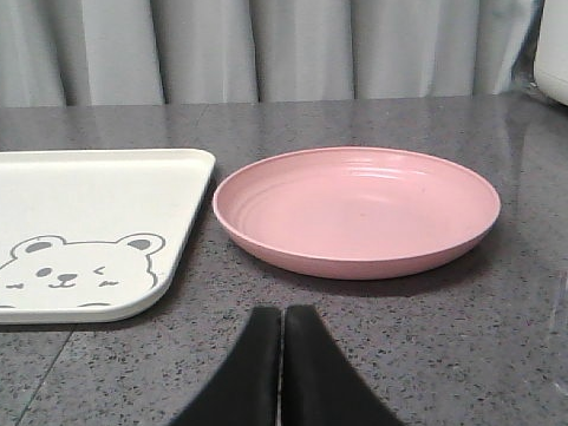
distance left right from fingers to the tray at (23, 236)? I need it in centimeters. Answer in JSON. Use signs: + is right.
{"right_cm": -18.4}
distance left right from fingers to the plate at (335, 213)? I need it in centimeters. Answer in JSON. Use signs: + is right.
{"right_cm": 4.2}
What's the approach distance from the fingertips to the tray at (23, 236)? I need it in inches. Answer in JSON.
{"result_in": 11.3}
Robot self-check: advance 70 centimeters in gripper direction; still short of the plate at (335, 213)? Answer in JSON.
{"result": false}
